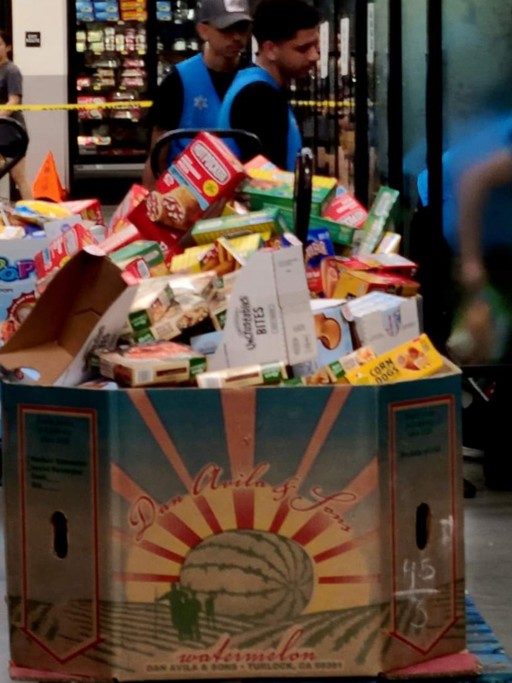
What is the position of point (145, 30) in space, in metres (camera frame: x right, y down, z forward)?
(-1.35, -3.79, 38.21)

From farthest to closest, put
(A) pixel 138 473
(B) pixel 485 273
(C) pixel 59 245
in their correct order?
(B) pixel 485 273 > (C) pixel 59 245 > (A) pixel 138 473

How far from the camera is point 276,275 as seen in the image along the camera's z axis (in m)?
6.84

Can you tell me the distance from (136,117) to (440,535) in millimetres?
31991

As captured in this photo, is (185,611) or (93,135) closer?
(185,611)

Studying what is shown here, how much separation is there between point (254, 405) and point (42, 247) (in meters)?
5.43

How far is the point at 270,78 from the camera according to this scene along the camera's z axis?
1116 centimetres

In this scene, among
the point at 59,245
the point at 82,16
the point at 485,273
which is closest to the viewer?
the point at 59,245

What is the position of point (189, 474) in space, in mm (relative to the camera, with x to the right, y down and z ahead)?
(-138, 274, 6445)

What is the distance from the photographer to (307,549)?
649cm

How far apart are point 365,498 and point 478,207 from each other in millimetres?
5497

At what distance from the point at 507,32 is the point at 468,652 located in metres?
5.31

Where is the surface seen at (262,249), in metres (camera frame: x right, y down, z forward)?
(0.02, -0.21, 7.17)

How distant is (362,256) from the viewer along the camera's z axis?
8.19 metres

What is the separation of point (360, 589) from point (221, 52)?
19.6ft

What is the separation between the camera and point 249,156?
11.0m

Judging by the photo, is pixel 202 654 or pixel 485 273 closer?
pixel 202 654

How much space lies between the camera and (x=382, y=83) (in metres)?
14.5

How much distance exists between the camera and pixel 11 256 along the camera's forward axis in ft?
38.4

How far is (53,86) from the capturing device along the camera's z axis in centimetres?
3777

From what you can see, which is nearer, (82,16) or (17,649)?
(17,649)

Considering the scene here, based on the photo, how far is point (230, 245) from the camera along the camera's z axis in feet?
25.1

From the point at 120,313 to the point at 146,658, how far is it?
30.2 inches
